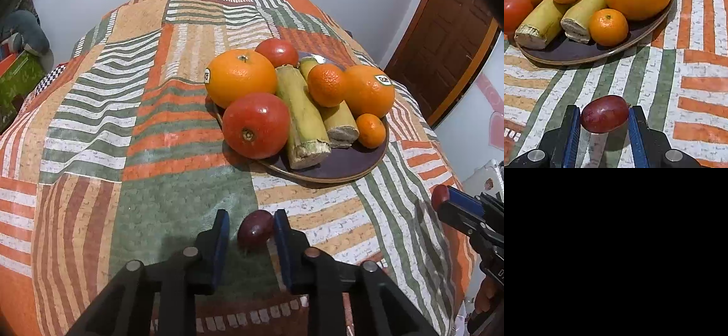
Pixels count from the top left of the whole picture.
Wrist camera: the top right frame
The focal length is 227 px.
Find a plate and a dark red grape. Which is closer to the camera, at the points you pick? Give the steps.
Plate: at (572, 54), depth: about 21.7 cm
Dark red grape: at (605, 113), depth: about 11.7 cm
Depths: 11.7 < 21.7
Closer to the camera: dark red grape
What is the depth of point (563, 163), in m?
0.08
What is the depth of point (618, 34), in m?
0.19
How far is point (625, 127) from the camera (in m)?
0.15
